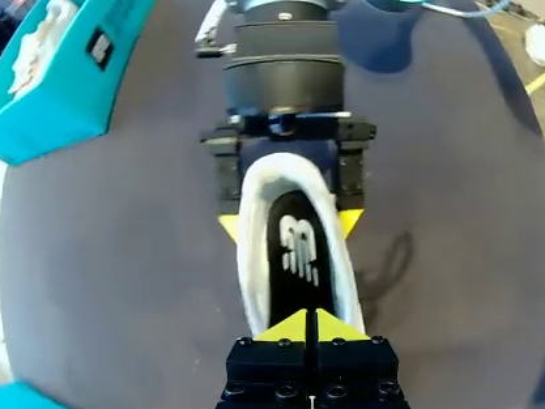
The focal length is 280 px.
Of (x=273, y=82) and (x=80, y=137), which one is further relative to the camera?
(x=80, y=137)

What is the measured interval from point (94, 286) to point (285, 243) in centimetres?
25.4

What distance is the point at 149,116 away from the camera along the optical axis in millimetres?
329

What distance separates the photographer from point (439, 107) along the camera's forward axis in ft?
0.931

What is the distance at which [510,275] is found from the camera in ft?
0.741

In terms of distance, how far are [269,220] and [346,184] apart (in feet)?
0.232

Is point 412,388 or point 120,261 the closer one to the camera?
point 412,388

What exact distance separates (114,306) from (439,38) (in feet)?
1.908

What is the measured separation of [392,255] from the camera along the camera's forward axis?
0.832 ft

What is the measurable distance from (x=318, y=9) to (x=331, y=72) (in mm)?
68

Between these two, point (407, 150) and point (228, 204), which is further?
point (407, 150)

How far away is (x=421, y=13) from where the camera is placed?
0.326m

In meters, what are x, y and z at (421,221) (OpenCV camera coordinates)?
(0.154, 0.018, 0.257)

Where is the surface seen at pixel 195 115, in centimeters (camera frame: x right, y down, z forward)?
(-9.7, -10.7, 31.9)

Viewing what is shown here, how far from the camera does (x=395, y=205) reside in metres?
0.264

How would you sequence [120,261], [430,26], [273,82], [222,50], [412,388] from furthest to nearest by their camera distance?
[430,26]
[120,261]
[412,388]
[222,50]
[273,82]

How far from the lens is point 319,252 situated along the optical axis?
0.223m

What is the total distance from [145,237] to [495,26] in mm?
2330

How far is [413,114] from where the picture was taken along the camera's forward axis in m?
0.285

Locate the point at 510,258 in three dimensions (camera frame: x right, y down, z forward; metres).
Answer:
(0.275, 0.065, 0.230)

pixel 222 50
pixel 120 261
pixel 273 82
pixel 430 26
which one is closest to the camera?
pixel 273 82

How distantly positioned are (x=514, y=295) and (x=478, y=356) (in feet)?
0.277

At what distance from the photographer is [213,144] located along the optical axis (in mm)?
209
